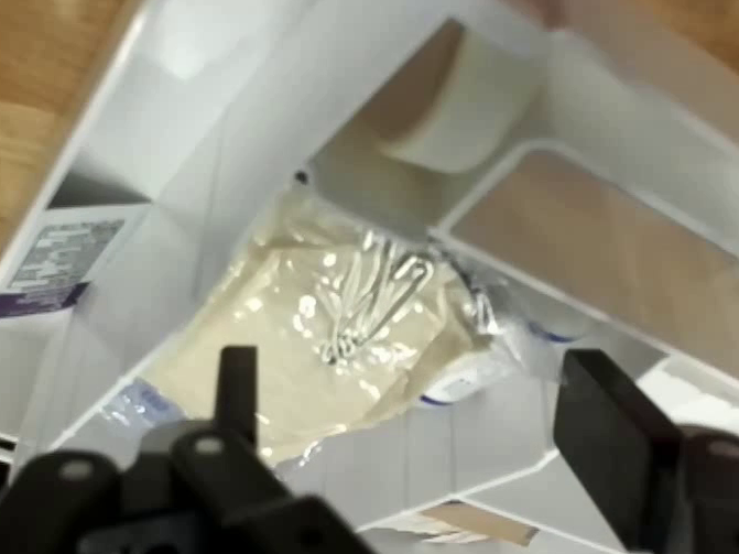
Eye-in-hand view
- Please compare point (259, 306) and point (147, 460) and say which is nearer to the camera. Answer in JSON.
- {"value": "point (147, 460)"}
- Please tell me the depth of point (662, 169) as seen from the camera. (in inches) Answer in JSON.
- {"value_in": 4.9}
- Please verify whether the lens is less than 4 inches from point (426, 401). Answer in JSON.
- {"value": false}
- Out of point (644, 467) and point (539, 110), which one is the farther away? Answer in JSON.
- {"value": "point (644, 467)"}
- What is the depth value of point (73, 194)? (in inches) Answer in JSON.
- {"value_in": 7.4}
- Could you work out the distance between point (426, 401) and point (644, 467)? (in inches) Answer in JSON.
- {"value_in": 2.7}
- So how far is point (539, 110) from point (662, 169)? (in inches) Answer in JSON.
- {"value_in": 0.9}
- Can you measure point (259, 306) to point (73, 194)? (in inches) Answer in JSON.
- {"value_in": 2.2}
